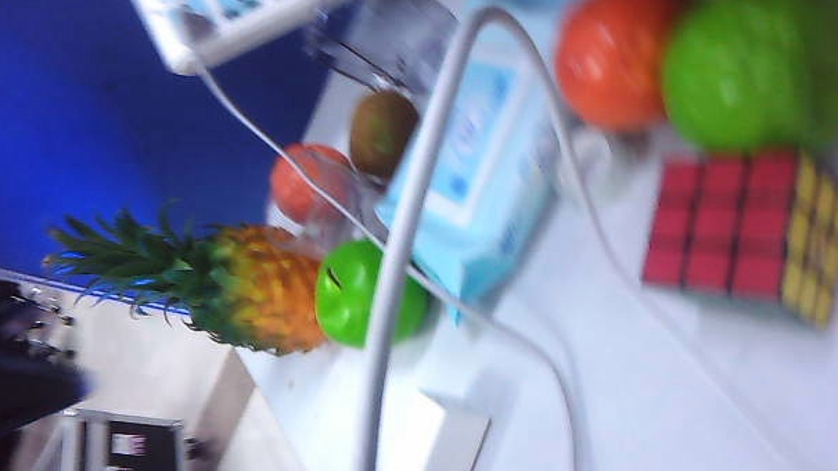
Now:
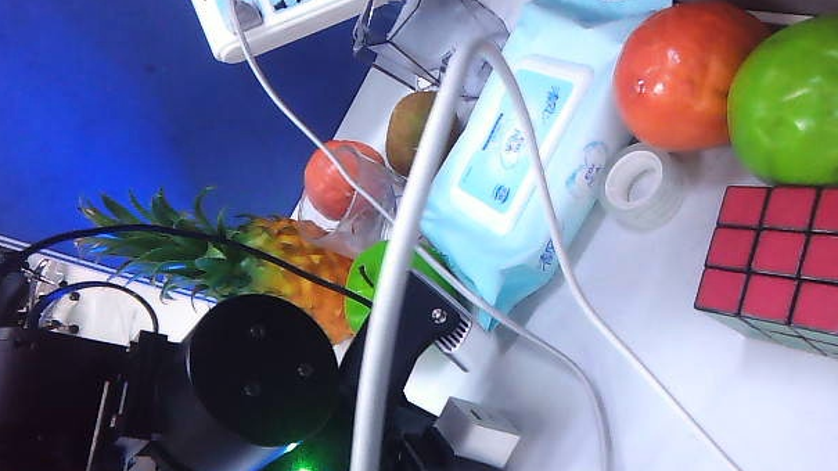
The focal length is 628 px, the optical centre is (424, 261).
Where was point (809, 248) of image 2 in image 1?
[742, 217]
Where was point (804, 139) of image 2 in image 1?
[731, 108]
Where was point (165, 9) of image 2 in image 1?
[118, 26]
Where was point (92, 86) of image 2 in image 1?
[50, 108]
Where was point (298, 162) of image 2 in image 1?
[266, 170]
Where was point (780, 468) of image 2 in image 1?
[737, 434]
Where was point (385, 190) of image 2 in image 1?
[351, 190]
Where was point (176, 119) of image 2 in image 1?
[138, 135]
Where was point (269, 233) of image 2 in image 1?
[237, 242]
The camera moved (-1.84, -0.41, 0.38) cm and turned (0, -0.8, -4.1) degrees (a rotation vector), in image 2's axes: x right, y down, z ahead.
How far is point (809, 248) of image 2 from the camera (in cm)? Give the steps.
Match in image 1: (742, 217)
Lens distortion: small
With the camera's turn undone = (742, 217) rotated by (0, 0.8, 4.1) degrees = (755, 240)
Disparity in x = 755 - 809 = -54 px
Pixels from centre = 755 - 424 = 331 px
Depth = (focal length * move right - pixels from centre * move ahead) / disparity = (628 * (-1.84) - 331 * 0.38) / (-54) = (-1155.52 - 125.78) / (-54) = -1281.3 / (-54) = 23.7 cm
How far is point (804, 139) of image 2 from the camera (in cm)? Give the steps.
Match in image 1: (731, 108)
Lens distortion: small
With the camera's turn undone = (731, 108) rotated by (0, 0.8, 4.1) degrees = (752, 130)
Disparity in x = 752 - 804 = -52 px
Pixels from centre = 752 - 424 = 328 px
Depth = (focal length * move right - pixels from centre * move ahead) / disparity = (628 * (-1.84) - 328 * 0.38) / (-52) = (-1155.52 - 124.64) / (-52) = -1280.16 / (-52) = 24.6 cm
